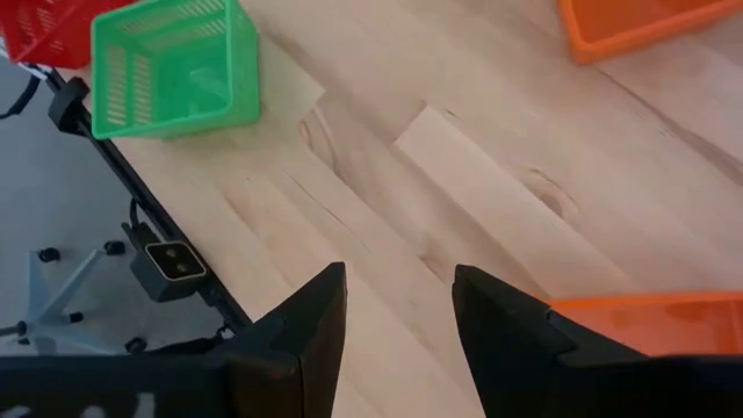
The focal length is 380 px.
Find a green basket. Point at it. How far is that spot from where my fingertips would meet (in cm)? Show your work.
Where the fingertips would meet: pixel (404, 276), depth: about 10.9 cm
Green basket: pixel (174, 45), depth: about 37.1 cm
Forward = object depth - fingertip depth = 37.1 - 10.9 = 26.2 cm
Right of the fingertips: about -20.2 cm
Down from the fingertips: about -18.4 cm
Total distance = sqrt(forward^2 + right^2 + down^2) = sqrt(26.2^2 + (-20.2)^2 + (-18.4)^2) = 37.9 cm
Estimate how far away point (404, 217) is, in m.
0.297
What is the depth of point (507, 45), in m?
0.279
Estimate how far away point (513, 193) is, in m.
0.272
